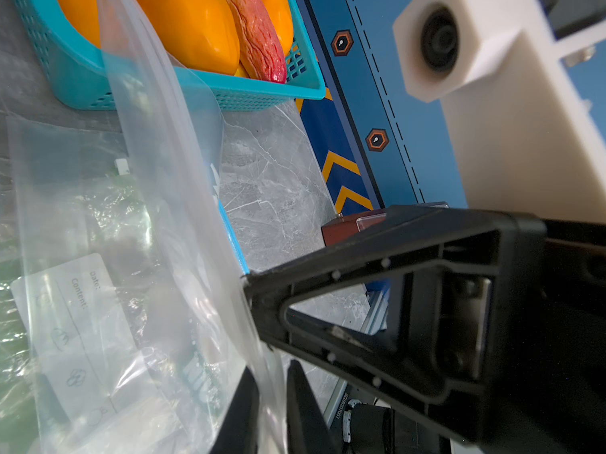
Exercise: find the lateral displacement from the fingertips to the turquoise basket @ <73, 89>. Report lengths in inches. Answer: left by 5.8
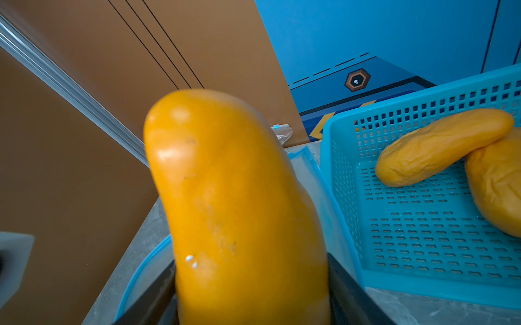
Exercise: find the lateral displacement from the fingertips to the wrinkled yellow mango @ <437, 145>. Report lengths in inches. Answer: right by 9.8
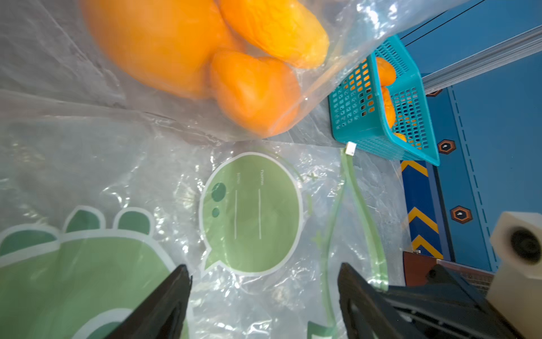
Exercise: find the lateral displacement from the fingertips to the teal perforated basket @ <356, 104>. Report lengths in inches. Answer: right by 6.2
